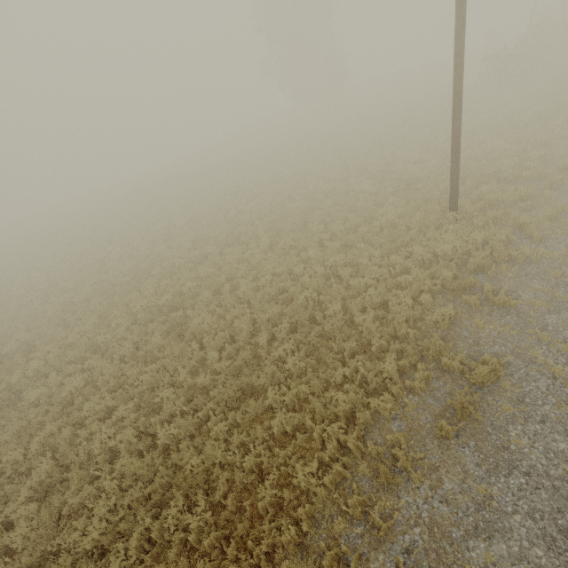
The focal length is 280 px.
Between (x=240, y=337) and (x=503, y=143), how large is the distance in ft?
51.7

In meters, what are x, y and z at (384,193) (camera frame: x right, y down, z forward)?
(4.85, -4.38, 13.66)

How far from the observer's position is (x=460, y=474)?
15.4 ft

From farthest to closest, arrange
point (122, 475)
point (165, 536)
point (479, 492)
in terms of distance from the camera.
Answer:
point (122, 475), point (165, 536), point (479, 492)

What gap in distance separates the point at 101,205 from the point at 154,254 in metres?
22.1

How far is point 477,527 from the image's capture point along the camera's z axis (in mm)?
4156

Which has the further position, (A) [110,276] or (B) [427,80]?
(B) [427,80]

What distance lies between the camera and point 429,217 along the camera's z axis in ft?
34.3

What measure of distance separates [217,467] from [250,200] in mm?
16502

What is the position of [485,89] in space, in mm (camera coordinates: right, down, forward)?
(15970, -15476, 22562)

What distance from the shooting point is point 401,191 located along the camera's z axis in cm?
1369

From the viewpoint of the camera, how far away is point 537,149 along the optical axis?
484 inches

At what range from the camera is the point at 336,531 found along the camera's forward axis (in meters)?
4.55

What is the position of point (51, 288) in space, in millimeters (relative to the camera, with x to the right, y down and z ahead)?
(-13881, 291, 16922)

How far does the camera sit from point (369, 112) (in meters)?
30.5

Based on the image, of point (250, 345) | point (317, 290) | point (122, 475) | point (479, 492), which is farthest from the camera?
point (317, 290)

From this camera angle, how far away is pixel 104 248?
1911cm

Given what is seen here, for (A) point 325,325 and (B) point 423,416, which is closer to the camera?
(B) point 423,416

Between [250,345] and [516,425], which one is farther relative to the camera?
[250,345]

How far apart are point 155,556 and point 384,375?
5.49m

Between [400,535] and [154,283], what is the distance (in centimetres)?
1225
